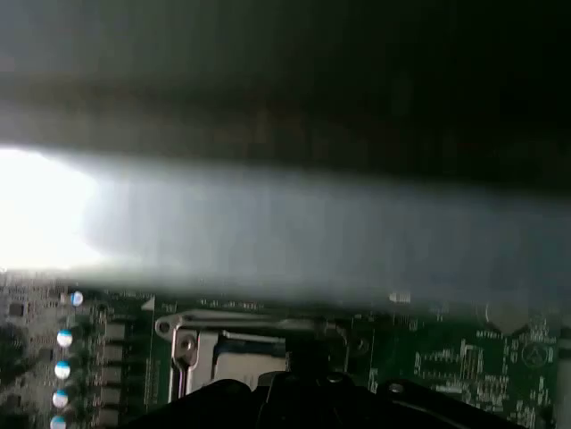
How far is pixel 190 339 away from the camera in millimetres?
167

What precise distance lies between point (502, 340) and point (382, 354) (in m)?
0.059

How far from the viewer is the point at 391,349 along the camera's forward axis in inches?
6.75

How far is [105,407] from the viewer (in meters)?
0.168

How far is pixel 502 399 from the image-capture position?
0.560ft

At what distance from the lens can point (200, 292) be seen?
0.547ft

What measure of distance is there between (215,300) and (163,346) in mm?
36

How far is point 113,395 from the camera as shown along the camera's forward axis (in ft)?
0.550

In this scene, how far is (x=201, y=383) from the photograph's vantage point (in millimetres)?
166

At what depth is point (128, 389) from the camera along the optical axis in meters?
0.174

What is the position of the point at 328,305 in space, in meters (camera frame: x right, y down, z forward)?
(0.021, 0.041, 0.169)

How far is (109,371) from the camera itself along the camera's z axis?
0.168 m

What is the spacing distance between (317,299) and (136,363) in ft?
0.313

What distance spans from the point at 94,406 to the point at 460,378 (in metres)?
0.182

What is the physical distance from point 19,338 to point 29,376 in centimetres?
2.0

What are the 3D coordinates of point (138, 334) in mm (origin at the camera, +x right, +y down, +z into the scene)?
(-73, 57, 174)

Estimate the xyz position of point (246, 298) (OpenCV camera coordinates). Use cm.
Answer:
(-1.8, 3.8, 16.8)
